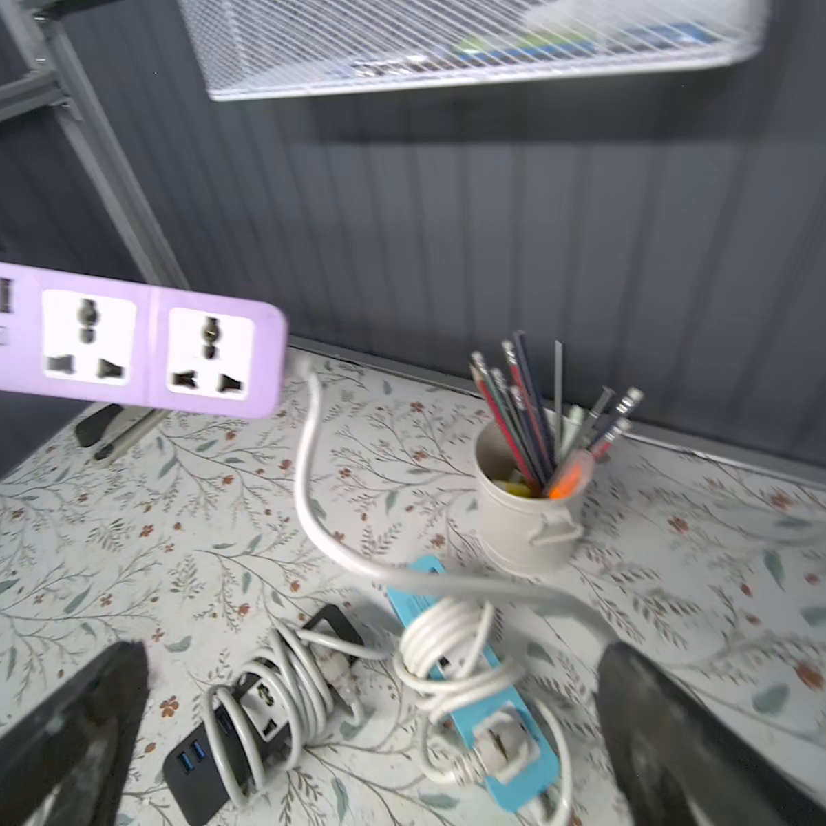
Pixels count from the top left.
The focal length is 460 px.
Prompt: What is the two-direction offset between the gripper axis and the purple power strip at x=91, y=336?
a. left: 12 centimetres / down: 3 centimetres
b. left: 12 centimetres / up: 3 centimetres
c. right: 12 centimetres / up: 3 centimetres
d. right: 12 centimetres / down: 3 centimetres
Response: b

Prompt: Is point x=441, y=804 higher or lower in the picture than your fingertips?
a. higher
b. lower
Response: b

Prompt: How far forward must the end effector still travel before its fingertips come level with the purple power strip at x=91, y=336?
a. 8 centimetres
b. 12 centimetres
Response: b

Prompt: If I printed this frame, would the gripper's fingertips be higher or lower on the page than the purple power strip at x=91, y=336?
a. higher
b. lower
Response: b

